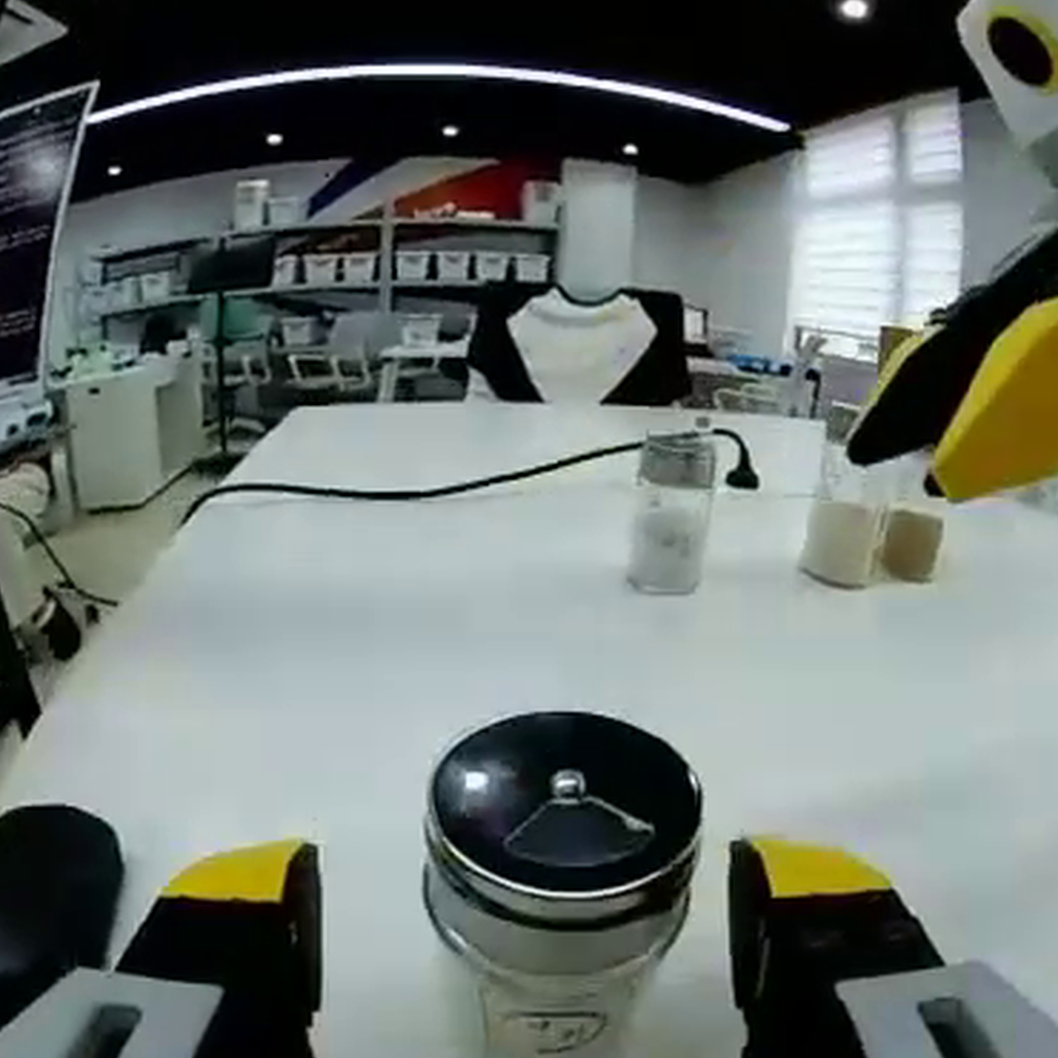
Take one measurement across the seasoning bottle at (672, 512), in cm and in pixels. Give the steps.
Physical span ≈ 4.3 cm
Endpoints: (640, 509), (711, 516)
Apparent span = √((711 − 640)² + (516 − 509)²) = 71 px
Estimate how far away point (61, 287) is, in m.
3.81
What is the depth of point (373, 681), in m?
0.26
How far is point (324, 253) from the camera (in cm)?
429.1
